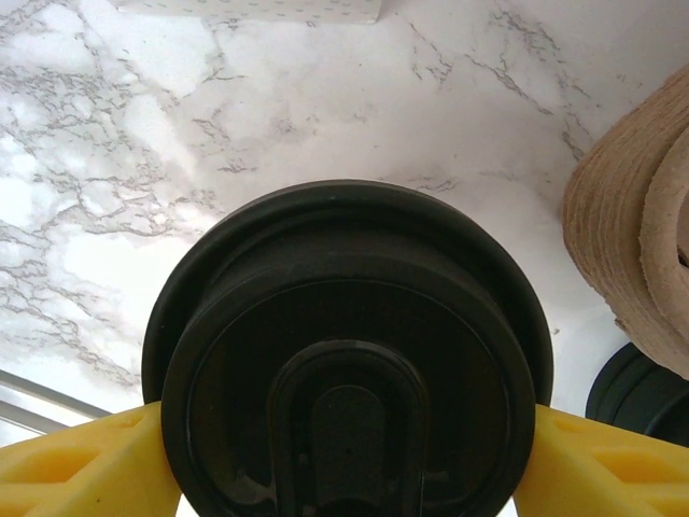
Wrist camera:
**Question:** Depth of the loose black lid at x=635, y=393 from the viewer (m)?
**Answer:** 0.189

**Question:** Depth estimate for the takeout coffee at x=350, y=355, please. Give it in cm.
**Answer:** 7.7

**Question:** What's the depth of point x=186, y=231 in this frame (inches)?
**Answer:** 7.8

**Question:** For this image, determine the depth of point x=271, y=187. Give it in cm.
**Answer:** 19.4

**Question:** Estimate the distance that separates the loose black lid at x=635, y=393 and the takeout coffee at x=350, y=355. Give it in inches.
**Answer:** 7.0

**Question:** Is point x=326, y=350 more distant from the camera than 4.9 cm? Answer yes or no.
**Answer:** yes

